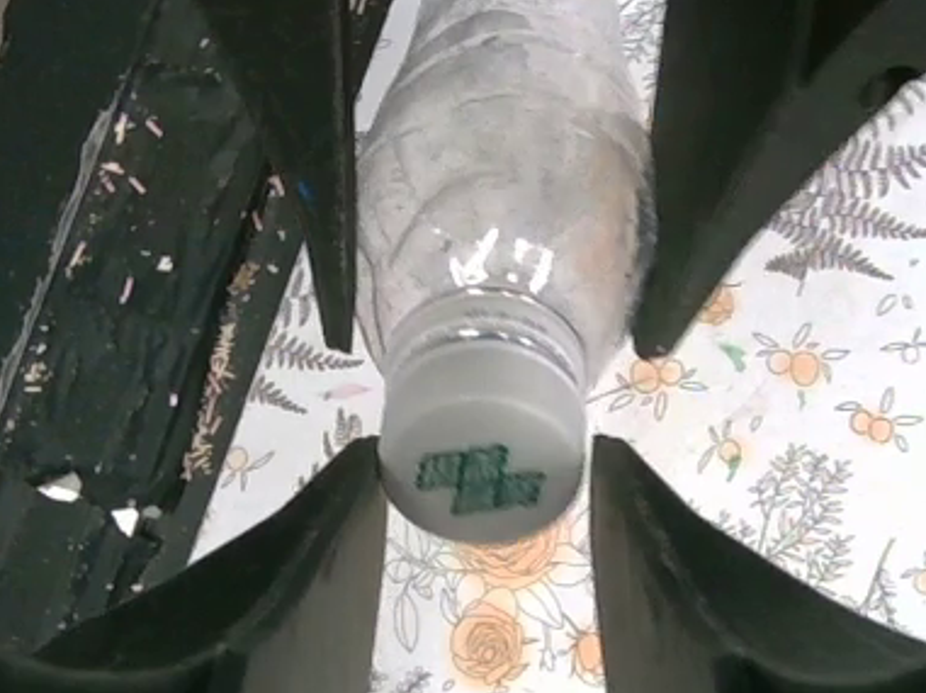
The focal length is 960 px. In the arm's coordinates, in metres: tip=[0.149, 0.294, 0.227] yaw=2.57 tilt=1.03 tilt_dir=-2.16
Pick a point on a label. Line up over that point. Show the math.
Label: at (480, 472)
Where the gripper would land: (490, 459)
Gap right in the picture ≈ -0.001 m
Gap up in the picture ≈ -0.002 m
Picture right, in the arm's axes = (cos(yaw), sin(yaw)) = (cos(2.57), sin(2.57)) = (-0.841, 0.541)
Picture up, in the arm's axes = (-sin(yaw), cos(yaw)) = (-0.541, -0.841)
Move = gap right × picture right + gap up × picture up = -0.001 × (-0.841, 0.541) + (-0.002) × (-0.541, -0.841) = (0.002, 0.001) m
Goal = tip + move = (0.149, 0.294) + (0.002, 0.001) = (0.151, 0.295) m
Length of the move = √(0.002² + 0.001²) = 0.002 m
Lined up already (within 0.02 m)? 0.002 < 0.02, so yes
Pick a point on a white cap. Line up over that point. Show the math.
White cap: at (484, 417)
Where the gripper would land: (490, 459)
Gap right in the picture ≈ -0.001 m
Gap up in the picture ≈ 0.005 m
Picture right, in the arm's axes = (cos(yaw), sin(yaw)) = (cos(2.57), sin(2.57)) = (-0.841, 0.541)
Picture up, in the arm's axes = (-sin(yaw), cos(yaw)) = (-0.541, -0.841)
Move = gap right × picture right + gap up × picture up = -0.001 × (-0.841, 0.541) + 0.005 × (-0.541, -0.841) = (-0.002, -0.005) m
Goal = tip + move = (0.149, 0.294) + (-0.002, -0.005) = (0.147, 0.289) m
Length of the move = √((-0.002)² + (-0.005)²) = 0.005 m
Lined up already (within 0.02 m)? 0.005 < 0.02, so yes
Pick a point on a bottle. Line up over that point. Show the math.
Bottle: at (506, 229)
Where the gripper would land: (490, 459)
Gap right in the picture ≈ 0.003 m
Gap up in the picture ≈ 0.038 m
Picture right, in the arm's axes = (cos(yaw), sin(yaw)) = (cos(2.57), sin(2.57)) = (-0.841, 0.541)
Picture up, in the arm's axes = (-sin(yaw), cos(yaw)) = (-0.541, -0.841)
Move = gap right × picture right + gap up × picture up = 0.003 × (-0.841, 0.541) + 0.038 × (-0.541, -0.841) = (-0.023, -0.030) m
Goal = tip + move = (0.149, 0.294) + (-0.023, -0.030) = (0.126, 0.264) m
Length of the move = √((-0.023)² + (-0.030)²) = 0.038 m
Lined up already (within 0.02 m)? 0.038 ≥ 0.02, so no
